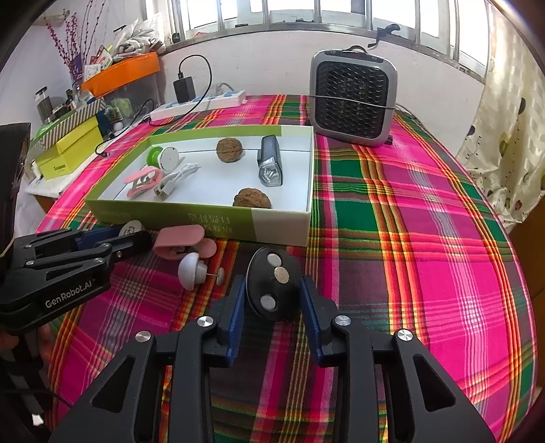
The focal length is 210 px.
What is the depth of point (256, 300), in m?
0.108
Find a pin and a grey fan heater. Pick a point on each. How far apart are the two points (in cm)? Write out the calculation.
Pin: at (191, 269), depth ≈ 12.1 cm
Grey fan heater: at (353, 97), depth ≈ 20.9 cm
Difference in the image plane ≈ 24.1 cm
Depth difference = 20.9 - 12.1 = 8.8 cm
Straight-line distance = √(difference in the image plane² + depth difference²) = √(24.1² + 8.8²) = 25.7 cm
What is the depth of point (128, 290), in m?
0.134
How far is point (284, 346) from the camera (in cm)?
10.8
